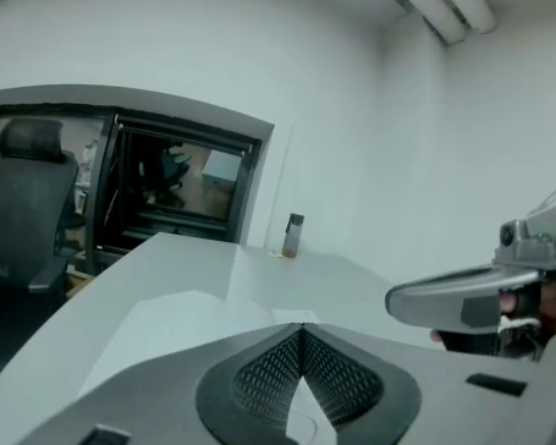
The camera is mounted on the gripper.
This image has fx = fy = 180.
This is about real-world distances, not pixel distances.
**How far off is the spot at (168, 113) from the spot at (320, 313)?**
about 1208 millimeters

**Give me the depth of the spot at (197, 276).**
about 436 millimeters

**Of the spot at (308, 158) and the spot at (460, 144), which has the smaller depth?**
the spot at (460, 144)

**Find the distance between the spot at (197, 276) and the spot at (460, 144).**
about 1081 millimeters

